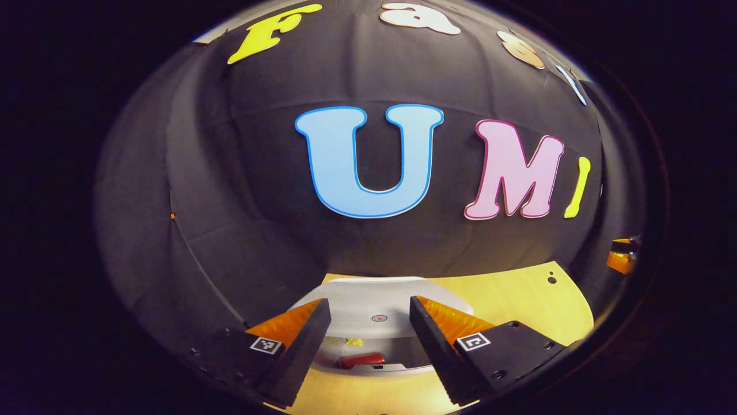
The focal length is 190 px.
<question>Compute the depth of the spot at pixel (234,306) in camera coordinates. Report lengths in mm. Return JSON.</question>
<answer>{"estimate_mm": 527}</answer>
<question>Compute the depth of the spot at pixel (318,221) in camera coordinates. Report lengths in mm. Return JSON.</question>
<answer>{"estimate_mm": 525}</answer>
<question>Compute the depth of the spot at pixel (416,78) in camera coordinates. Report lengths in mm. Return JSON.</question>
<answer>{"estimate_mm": 306}</answer>
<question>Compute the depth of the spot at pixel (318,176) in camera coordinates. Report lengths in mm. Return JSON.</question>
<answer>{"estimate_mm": 442}</answer>
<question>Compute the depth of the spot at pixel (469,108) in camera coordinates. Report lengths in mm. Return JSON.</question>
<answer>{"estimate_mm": 327}</answer>
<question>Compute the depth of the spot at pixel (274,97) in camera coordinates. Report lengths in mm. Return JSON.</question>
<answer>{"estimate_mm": 328}</answer>
